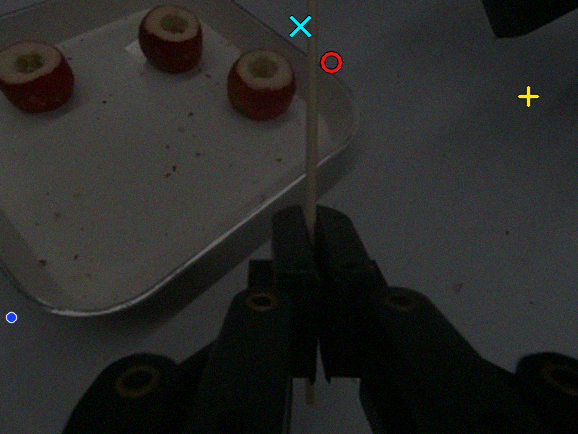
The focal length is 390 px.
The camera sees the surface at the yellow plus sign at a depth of 22.7 cm.
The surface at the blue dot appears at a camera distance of 12.3 cm.
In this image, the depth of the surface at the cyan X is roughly 23.0 cm.
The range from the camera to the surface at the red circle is 21.7 cm.
